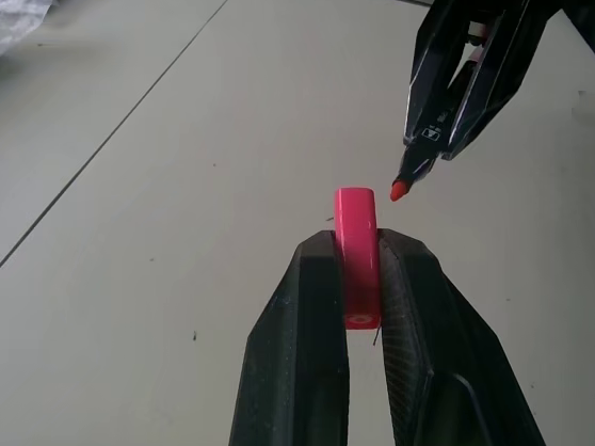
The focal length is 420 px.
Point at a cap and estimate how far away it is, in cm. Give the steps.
Location: (357, 255)
Edge pixels: (352, 186), (363, 329)
Size in pixels = sqrt((363 - 352)**2 + (329 - 186)**2) = 143 px
Real size ~ 3.2 cm
Depth = focal length * real size / size in pixels = 420 * 3.2 / 143 = 9.4 cm
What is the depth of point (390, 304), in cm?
7.9
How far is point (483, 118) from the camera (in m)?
0.13
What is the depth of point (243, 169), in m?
0.26
